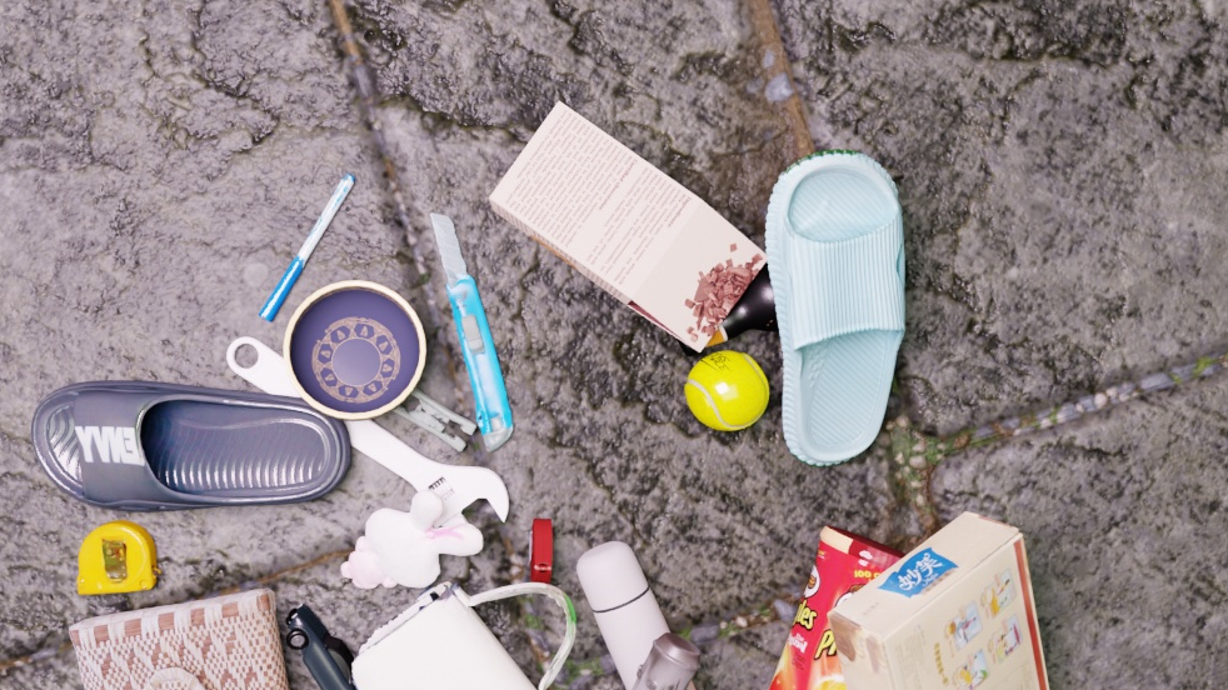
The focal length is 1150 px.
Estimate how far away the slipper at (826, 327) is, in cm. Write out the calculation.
Edges: (834, 150), (834, 463)
True span across the view ≈ 24.3 cm
Span in the image = 463 - 150 = 313 px
Depth = focal length * true span / span in the image = 1150 * 24.3 / 313 = 89.3 cm
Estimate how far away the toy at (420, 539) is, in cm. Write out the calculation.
Edges: (354, 585), (461, 513)
True span across the view ≈ 10.6 cm
Span in the image = sqrt((461 - 354)^2 + (585 - 513)^2) = 129 px
Depth = focal length * true span / span in the image = 1150 * 10.6 / 129 = 94.5 cm
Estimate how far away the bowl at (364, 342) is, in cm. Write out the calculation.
Edges: (283, 350), (426, 350)
True span across the view ≈ 11.7 cm
Span in the image = 426 - 283 = 143 px
Depth = focal length * true span / span in the image = 1150 * 11.7 / 143 = 94.1 cm
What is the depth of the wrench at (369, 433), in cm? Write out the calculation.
Edges: (226, 359), (507, 516)
True span across the view ≈ 27.0 cm
Span in the image = sqrt((507 - 226)^2 + (516 - 359)^2) = 322 px
Depth = focal length * true span / span in the image = 1150 * 27.0 / 322 = 96.4 cm
